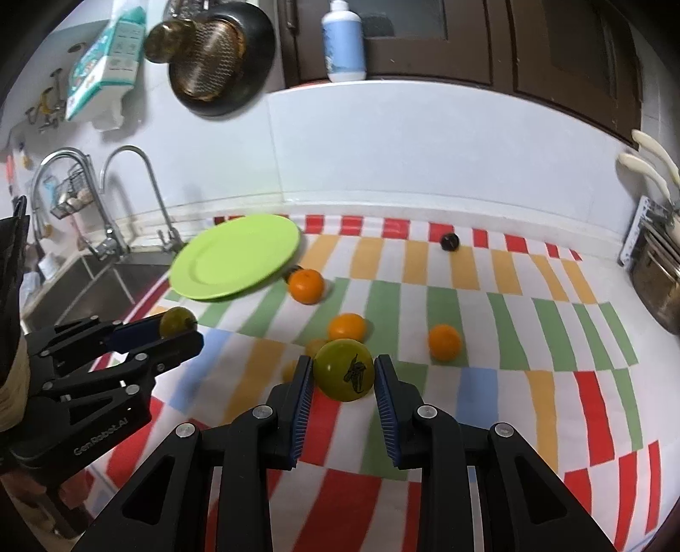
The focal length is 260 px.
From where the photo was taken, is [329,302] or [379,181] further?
[379,181]

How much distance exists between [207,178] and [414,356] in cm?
49.6

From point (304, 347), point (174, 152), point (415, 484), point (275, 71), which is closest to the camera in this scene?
point (415, 484)

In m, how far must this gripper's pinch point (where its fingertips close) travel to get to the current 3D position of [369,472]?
0.101

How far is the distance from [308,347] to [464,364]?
0.147 m

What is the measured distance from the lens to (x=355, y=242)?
400 millimetres

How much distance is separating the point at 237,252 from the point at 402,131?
319 millimetres

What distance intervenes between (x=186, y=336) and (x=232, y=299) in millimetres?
189

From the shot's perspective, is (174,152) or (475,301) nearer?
(475,301)

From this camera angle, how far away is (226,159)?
0.409 meters

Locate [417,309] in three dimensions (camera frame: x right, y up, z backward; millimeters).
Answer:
(81, -19, -283)

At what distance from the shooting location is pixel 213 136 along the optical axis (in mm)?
379

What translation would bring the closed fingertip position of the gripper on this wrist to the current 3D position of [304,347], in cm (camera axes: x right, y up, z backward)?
(-4.0, -1.9, -12.5)

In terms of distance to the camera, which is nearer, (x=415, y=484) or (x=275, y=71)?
(x=415, y=484)

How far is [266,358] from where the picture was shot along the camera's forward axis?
24.6cm

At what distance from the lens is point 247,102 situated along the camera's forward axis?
1.080ft

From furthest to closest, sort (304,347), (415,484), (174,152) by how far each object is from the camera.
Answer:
1. (174,152)
2. (304,347)
3. (415,484)

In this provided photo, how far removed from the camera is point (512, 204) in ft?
1.173

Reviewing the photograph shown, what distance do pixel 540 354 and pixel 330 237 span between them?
0.345 m

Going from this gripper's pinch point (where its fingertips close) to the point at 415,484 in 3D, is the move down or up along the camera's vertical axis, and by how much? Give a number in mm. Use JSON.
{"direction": "down", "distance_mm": 102}

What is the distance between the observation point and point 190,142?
390 millimetres

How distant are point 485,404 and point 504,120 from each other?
38.2cm

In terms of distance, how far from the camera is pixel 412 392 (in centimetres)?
8.9

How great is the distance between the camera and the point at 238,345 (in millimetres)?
260

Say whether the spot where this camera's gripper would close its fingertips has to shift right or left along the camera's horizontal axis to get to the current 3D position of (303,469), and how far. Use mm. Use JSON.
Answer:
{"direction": "left", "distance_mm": 32}

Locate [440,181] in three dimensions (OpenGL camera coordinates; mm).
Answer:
(153, 177, -369)

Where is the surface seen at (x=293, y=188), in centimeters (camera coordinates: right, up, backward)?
(-8.9, 18.4, -43.3)
